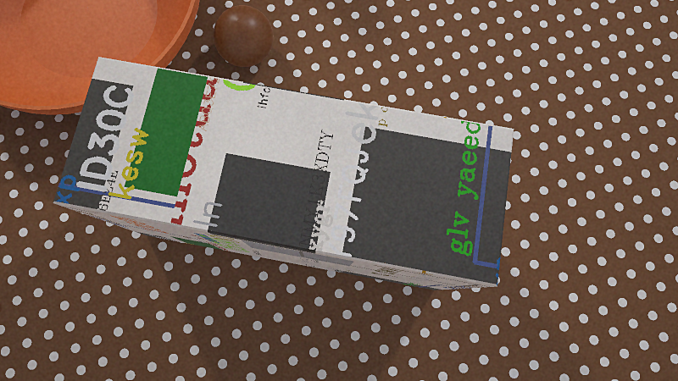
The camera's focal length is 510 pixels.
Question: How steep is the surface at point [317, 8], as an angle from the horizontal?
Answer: 0°.

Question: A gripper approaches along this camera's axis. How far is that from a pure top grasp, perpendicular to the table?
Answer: 12°.

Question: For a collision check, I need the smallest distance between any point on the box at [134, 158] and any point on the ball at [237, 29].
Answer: 5.2 cm.

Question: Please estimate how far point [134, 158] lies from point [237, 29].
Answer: 13.5 cm.

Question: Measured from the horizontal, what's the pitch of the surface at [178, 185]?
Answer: 0°.

